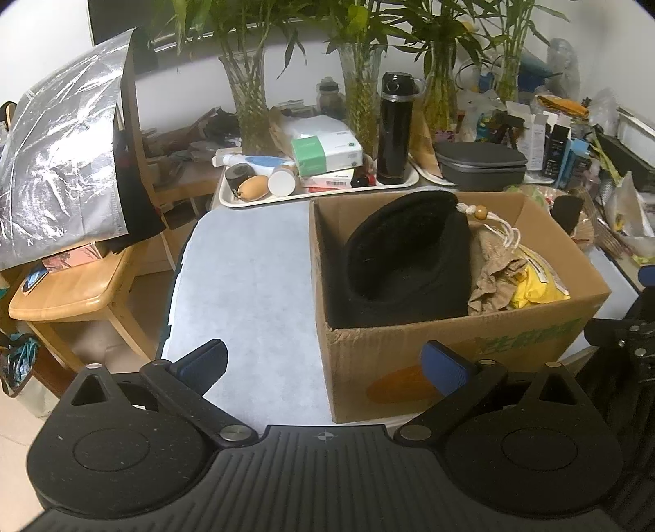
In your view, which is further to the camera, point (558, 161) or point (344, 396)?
point (558, 161)

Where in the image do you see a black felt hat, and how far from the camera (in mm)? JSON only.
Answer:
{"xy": [405, 258], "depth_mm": 246}

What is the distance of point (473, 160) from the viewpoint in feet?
1.750

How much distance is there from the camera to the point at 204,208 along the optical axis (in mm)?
962

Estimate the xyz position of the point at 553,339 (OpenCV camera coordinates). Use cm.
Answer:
(19.9, 5.9, 20.3)

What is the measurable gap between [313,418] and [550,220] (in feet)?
1.087

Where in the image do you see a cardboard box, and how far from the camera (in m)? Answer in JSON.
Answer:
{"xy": [382, 355], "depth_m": 0.187}

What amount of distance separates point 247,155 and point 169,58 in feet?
2.348

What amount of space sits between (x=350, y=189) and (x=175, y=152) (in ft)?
2.691

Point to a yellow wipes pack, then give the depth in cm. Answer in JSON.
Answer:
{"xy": [536, 287], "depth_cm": 20.8}

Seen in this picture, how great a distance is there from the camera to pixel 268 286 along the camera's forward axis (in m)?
0.434

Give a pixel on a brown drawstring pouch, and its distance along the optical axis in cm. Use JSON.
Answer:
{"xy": [495, 274], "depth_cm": 20.5}

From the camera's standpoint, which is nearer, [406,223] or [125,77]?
[406,223]

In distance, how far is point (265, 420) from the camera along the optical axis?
0.959 ft

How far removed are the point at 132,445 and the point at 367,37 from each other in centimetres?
69.5

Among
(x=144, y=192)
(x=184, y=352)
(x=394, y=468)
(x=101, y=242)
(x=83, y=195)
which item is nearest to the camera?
(x=394, y=468)

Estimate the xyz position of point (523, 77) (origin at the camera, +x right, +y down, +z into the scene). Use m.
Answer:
(0.809, -0.787, 0.840)

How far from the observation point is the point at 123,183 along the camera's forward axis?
0.536 meters

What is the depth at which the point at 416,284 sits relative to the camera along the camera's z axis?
212mm

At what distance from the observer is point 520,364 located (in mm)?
219

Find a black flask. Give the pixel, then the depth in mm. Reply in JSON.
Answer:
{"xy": [394, 131], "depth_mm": 536}

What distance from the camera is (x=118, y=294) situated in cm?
51.7

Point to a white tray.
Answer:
[319, 192]
